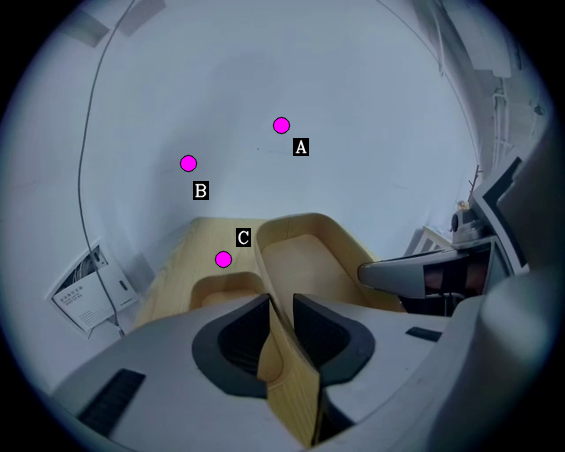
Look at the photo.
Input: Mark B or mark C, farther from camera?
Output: mark B
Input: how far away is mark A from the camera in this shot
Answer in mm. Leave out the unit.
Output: 357
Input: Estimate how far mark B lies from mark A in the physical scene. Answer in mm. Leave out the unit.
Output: 311
